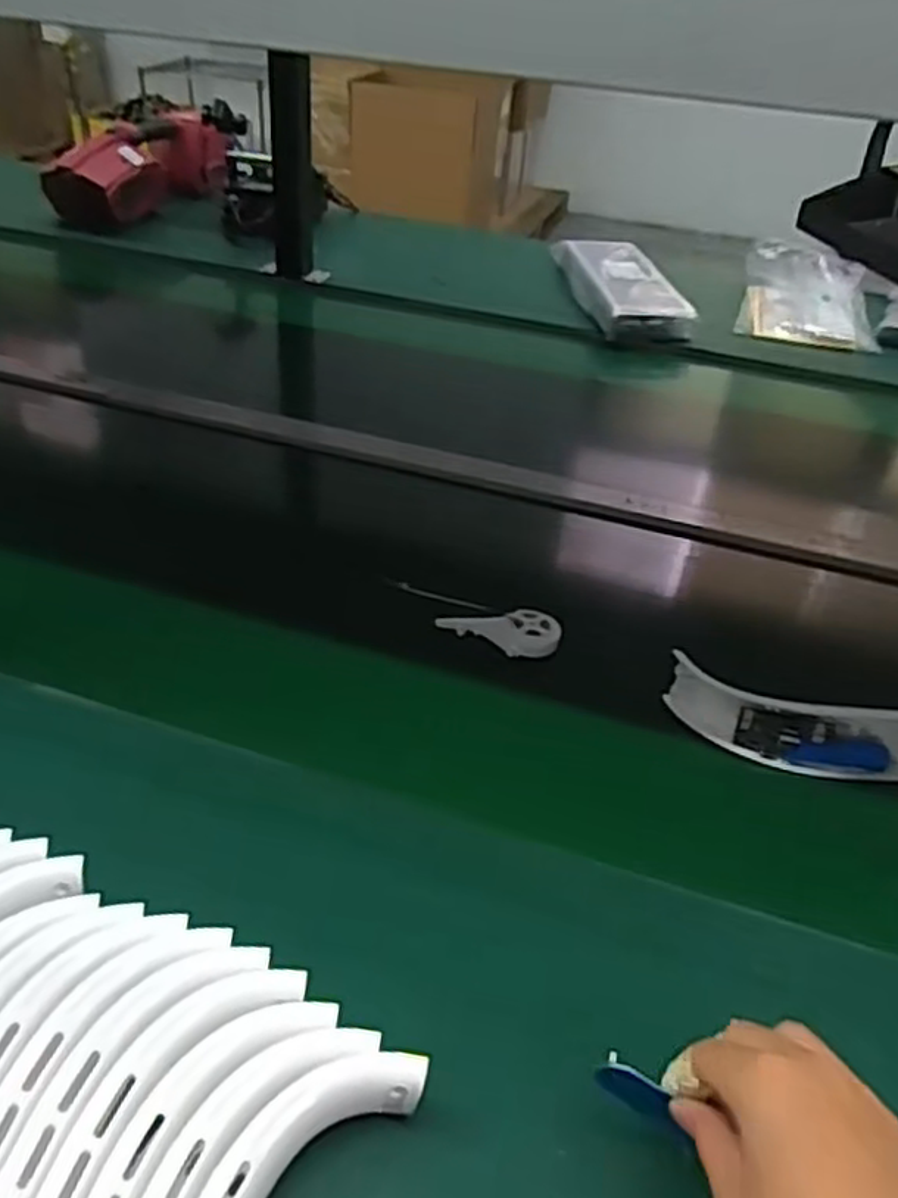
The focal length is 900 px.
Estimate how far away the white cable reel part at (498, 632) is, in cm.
69.8
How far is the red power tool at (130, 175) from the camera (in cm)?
149.5
